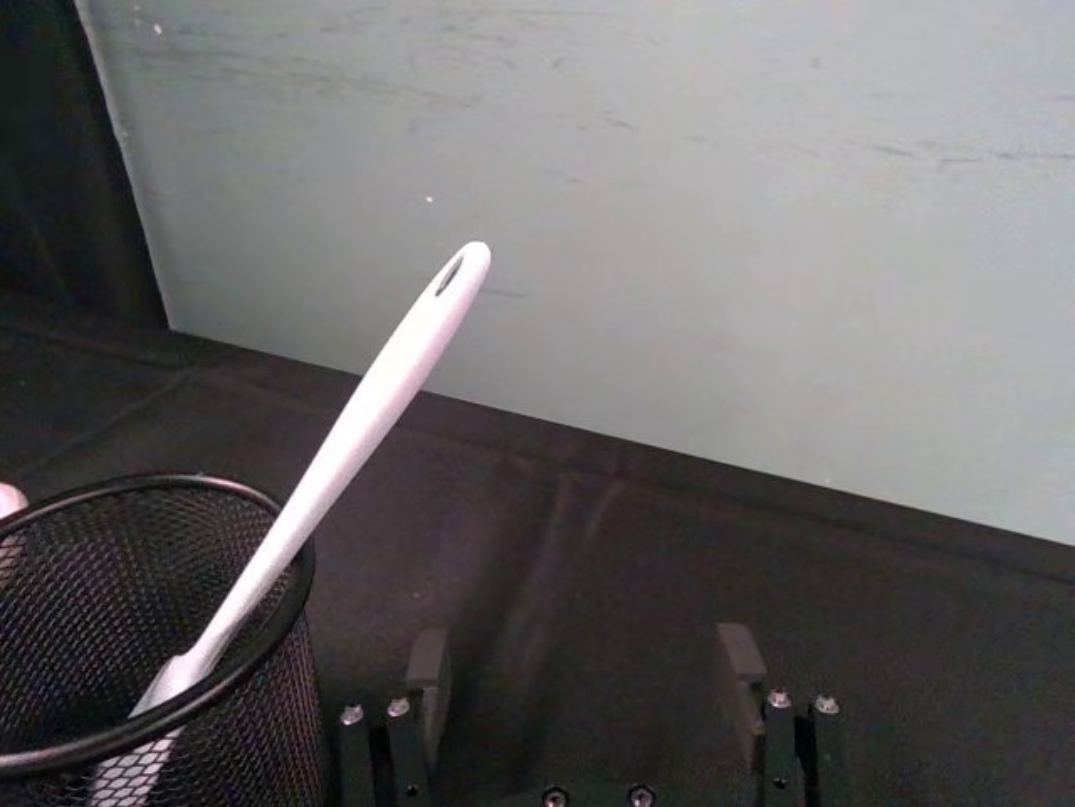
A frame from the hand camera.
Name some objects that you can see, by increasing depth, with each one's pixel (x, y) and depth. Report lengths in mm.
white spatula: [403, 363], 158 mm
black mesh basket: [101, 585], 188 mm

